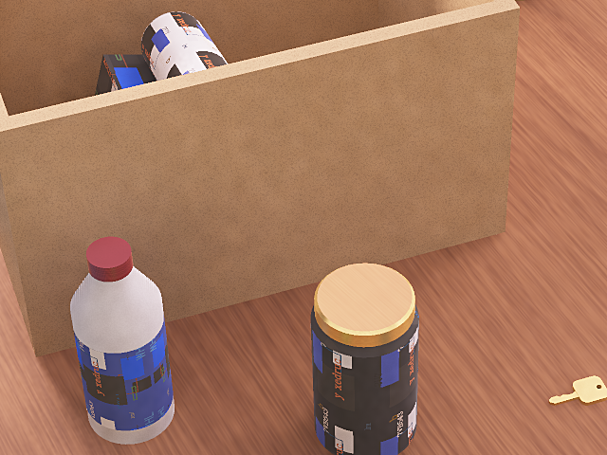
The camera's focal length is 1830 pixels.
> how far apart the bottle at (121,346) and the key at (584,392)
approximately 0.34 metres
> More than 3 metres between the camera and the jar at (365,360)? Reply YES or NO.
NO
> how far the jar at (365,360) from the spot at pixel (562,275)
approximately 0.27 metres
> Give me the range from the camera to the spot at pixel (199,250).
approximately 1.34 metres
